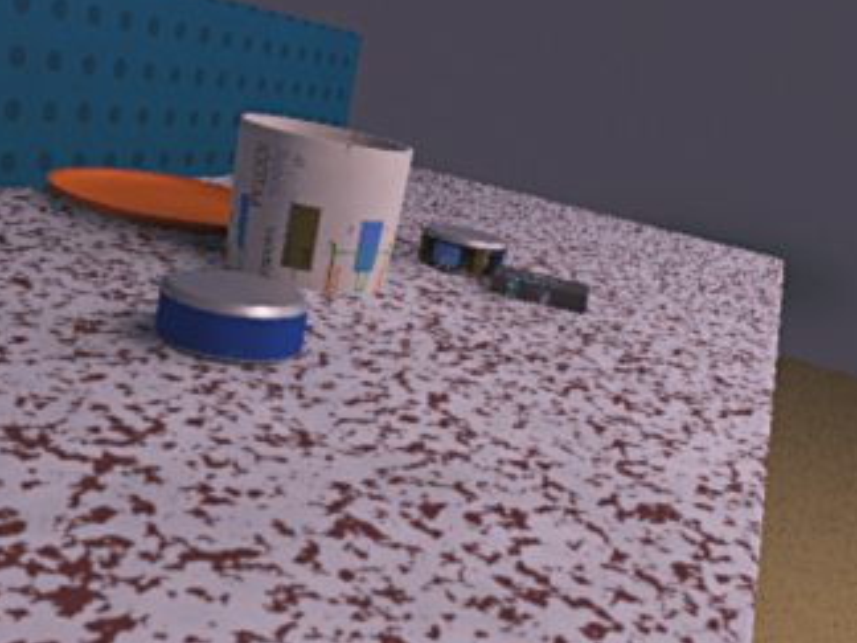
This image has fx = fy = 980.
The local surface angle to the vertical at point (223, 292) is 88°.
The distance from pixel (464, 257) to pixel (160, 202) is 29.3 cm.
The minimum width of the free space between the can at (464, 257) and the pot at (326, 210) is 8.7 cm.
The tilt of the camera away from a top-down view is 76°.
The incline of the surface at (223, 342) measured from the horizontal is 90°.
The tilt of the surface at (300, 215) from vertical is 2°.
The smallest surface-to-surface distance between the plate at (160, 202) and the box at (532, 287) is 18.4 cm.
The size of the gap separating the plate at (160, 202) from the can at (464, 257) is 11.0 cm.
